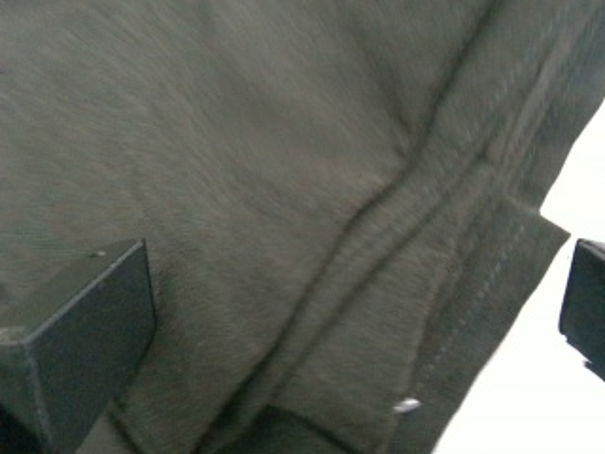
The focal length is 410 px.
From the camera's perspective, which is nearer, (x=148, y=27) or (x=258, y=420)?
(x=258, y=420)

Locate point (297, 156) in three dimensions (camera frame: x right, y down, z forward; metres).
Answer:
(-0.001, -0.019, 0.109)

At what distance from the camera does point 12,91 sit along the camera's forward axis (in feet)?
0.397

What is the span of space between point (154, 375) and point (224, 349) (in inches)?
0.66

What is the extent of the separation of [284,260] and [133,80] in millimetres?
72

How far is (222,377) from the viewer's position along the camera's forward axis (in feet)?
0.302

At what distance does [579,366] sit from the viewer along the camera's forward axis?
0.105m

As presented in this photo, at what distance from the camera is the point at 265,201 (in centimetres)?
10.4

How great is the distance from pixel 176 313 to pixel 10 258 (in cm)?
4.5

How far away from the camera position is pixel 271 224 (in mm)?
101

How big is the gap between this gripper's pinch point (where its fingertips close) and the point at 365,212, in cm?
1.7

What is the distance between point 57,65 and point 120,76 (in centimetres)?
2.0

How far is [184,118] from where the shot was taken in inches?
4.57

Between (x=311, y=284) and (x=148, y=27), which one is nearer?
(x=311, y=284)

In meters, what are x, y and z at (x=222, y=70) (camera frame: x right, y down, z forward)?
(-0.023, -0.046, 0.121)

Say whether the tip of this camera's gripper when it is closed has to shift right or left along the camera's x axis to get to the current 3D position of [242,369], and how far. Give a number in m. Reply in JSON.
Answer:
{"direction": "left", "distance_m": 0.026}

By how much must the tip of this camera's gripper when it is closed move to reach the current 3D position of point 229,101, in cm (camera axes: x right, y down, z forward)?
(-3.3, -4.2, 0.6)

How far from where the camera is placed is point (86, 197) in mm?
110

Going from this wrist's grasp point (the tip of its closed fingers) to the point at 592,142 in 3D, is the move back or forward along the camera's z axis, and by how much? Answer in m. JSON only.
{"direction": "forward", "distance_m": 0.032}

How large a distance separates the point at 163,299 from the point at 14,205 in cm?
5.0

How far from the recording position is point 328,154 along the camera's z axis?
0.108 m

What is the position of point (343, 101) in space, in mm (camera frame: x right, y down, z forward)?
(11, -35, 114)

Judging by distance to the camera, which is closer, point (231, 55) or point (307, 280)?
point (307, 280)

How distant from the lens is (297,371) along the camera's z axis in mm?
89
